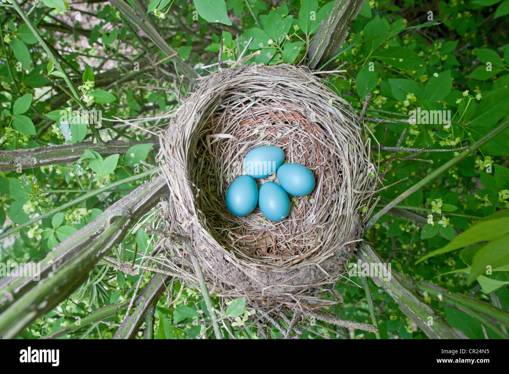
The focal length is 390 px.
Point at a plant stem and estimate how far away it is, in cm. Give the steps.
Pixel: (205, 292)
Endpoints: (190, 245), (220, 338)
Apparent size = sqrt((220 - 190)^2 + (338 - 245)^2) = 98 px
Physical size: about 5.6 cm
Depth = focal length * physical size / apparent size = 390 * 5.6 / 98 = 22.3 cm
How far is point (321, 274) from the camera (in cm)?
26.6
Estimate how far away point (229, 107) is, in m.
0.325
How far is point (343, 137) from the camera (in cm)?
28.9
